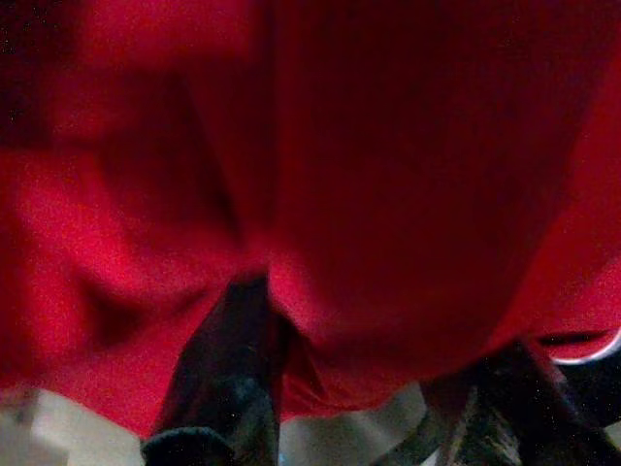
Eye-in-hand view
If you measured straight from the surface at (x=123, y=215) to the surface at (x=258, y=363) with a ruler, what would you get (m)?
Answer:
0.035
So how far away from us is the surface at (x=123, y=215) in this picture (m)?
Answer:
0.068
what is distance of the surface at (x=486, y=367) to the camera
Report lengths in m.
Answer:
0.063
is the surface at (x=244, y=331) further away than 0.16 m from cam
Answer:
nope
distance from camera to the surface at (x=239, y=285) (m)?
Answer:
0.065
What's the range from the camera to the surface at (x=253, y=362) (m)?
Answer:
0.060
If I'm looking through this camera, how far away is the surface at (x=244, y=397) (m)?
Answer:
0.057
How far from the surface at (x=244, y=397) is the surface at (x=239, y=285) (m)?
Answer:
0.017
